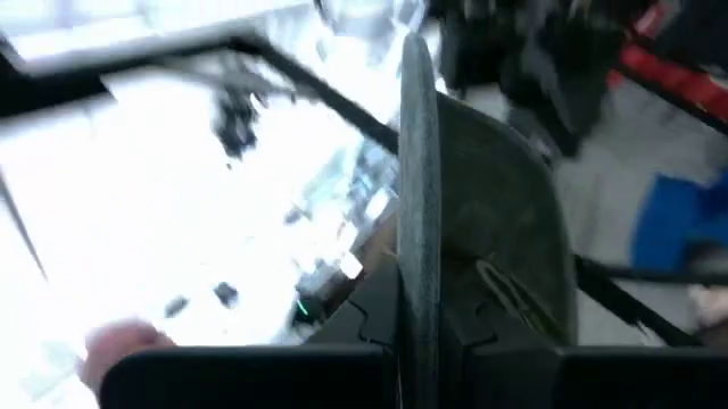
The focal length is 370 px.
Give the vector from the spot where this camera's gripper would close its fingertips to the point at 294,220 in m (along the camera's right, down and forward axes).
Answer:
(-0.759, 0.120, 3.762)

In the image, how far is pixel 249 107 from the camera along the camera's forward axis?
313.8cm

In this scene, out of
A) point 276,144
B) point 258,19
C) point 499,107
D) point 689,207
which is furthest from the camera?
point 276,144

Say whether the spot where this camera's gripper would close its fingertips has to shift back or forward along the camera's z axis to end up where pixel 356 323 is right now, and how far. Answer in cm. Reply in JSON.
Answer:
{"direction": "back", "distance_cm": 4.5}

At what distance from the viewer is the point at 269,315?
3.828 meters

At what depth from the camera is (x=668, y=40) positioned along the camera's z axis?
48.4 cm

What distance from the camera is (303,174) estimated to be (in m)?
3.840

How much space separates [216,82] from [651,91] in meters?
2.765

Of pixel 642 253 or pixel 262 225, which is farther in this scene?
pixel 262 225

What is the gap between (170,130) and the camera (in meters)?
2.638

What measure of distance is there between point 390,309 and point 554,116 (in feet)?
0.850

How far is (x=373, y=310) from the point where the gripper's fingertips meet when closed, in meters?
0.041

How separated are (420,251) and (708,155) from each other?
3296 millimetres

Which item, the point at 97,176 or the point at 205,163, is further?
the point at 205,163

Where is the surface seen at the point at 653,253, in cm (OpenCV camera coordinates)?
(182.7, 29.2, 229.5)

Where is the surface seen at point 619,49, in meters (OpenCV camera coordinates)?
(0.161, -0.101, 0.230)

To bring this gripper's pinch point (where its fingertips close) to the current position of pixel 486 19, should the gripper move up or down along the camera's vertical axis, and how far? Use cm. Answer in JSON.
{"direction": "up", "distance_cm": 16.0}

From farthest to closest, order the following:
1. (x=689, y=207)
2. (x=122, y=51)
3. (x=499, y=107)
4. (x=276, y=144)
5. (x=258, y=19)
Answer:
(x=276, y=144) > (x=258, y=19) > (x=689, y=207) > (x=122, y=51) > (x=499, y=107)

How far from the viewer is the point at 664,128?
243.5 centimetres

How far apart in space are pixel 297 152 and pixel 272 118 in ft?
1.519

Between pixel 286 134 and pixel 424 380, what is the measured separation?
3742 mm

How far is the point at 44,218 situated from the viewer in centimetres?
215.7

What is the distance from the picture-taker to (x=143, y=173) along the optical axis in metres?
2.614

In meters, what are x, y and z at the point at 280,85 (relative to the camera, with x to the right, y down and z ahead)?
(-0.166, -0.239, 0.716)

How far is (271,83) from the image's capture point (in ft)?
2.312

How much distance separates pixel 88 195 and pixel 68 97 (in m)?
2.257

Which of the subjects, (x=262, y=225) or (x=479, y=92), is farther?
(x=262, y=225)
